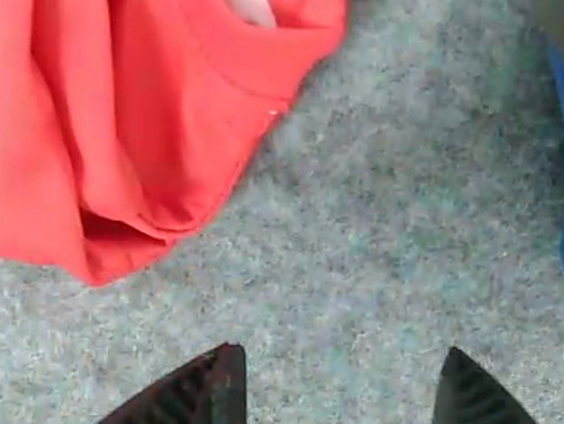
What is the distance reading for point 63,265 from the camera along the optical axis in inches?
5.98

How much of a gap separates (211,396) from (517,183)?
99 mm

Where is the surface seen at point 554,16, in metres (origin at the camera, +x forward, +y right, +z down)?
(0.123, 0.050, -0.036)

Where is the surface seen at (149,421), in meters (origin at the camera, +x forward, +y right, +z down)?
(0.104, -0.021, 0.033)

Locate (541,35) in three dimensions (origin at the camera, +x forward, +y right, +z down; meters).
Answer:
(0.161, 0.062, -0.042)

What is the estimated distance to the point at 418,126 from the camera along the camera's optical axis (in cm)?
16.4

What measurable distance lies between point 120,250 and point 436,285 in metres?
0.08

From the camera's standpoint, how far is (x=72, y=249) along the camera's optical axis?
0.486ft

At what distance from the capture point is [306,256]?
16.9cm

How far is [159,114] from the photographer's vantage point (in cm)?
15.1

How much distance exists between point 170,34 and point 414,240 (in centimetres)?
7.8

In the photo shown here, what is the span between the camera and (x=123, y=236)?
15.5cm

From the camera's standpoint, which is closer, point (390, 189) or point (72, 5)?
point (72, 5)

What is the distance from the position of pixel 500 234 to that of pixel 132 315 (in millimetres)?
98

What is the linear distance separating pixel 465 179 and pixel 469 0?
1.66 inches

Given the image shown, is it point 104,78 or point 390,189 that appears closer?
point 104,78

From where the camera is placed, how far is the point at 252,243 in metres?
0.17

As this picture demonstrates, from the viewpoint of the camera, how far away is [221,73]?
15.0 cm

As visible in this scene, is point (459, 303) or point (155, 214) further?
point (459, 303)

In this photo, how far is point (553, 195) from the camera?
0.17 metres
